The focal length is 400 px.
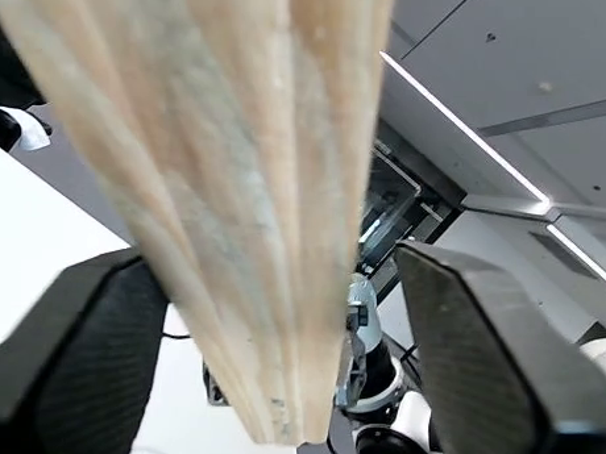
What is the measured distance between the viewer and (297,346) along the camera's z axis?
9.2cm

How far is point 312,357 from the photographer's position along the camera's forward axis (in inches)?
3.89

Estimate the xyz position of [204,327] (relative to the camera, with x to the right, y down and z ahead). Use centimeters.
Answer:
(-2.2, 2.3, 9.0)

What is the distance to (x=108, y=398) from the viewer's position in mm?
61

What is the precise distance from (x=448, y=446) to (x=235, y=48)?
0.07 m

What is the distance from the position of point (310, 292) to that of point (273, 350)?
24mm

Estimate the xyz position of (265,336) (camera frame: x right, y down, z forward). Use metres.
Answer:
(-0.008, 0.024, 0.088)

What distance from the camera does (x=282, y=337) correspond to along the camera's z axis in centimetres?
8.9

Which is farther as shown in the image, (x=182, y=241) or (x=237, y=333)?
(x=237, y=333)

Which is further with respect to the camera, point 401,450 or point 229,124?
point 401,450

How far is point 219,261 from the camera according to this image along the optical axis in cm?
7.1

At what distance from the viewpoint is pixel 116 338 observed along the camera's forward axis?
64 mm

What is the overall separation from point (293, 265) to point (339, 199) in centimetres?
1.6

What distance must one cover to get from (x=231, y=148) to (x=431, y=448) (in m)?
0.40

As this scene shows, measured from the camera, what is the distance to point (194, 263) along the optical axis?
7.2cm

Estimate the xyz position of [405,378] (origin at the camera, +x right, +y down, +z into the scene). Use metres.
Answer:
(0.103, 0.154, 0.413)

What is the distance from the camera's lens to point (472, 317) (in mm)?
65

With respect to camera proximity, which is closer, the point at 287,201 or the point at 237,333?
the point at 287,201

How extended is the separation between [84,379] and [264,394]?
2.71 inches

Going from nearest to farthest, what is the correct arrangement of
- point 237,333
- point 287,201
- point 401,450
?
point 287,201 → point 237,333 → point 401,450

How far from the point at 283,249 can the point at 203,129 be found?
26 mm

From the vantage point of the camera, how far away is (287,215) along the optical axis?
0.06 meters

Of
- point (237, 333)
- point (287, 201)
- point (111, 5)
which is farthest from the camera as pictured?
point (237, 333)
